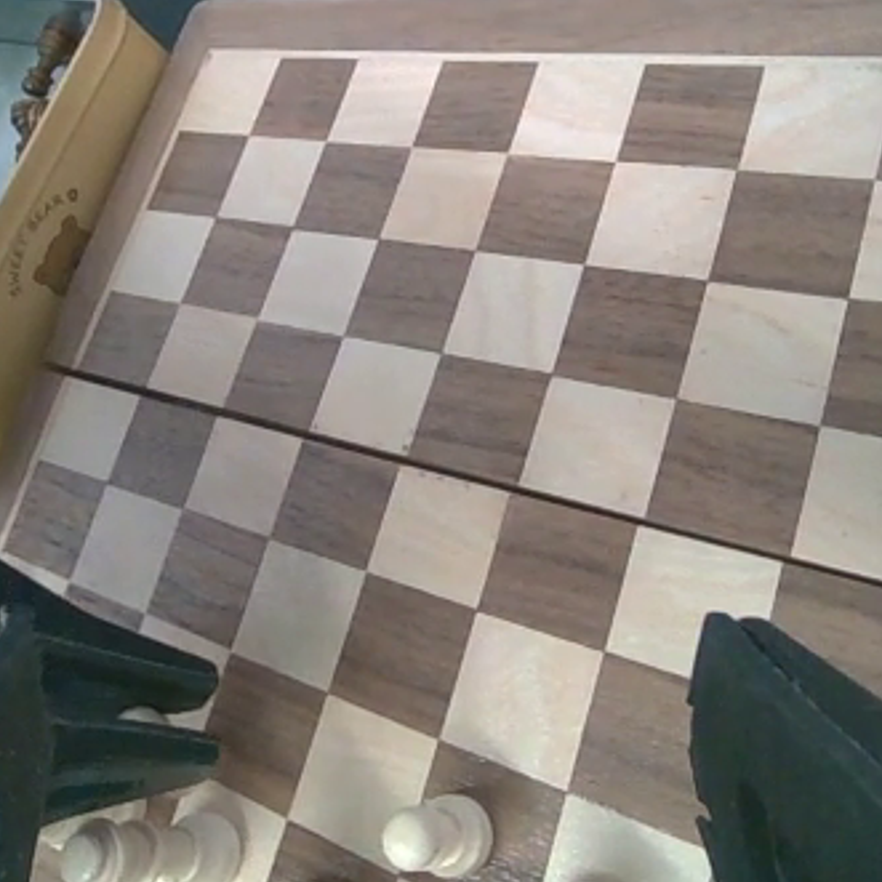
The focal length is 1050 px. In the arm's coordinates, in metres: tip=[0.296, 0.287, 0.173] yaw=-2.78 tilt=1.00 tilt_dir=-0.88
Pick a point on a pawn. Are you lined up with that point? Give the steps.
Pawn: at (441, 838)
Going straight down, the gripper lands at: (679, 768)
Error right in the image ~ -0.045 m
Error up in the image ~ -0.013 m
Image right, in the arm's axes = (cos(yaw), sin(yaw)) = (cos(-2.78), sin(-2.78)) = (-0.935, -0.354)
Image up, in the arm's axes = (-sin(yaw), cos(yaw)) = (0.354, -0.935)
Move = error right * image right + error up * image up = -0.045 * (-0.935, -0.354) + (-0.013) * (0.354, -0.935) = (0.037, 0.028) m
New position = tip + move = (0.296, 0.287) + (0.037, 0.028) = (0.333, 0.315) m
Length of the move = sqrt(0.037**2 + 0.028**2) = 0.046 m
Lined up (within 0.02 m)? 0.046 >= 0.02, so no
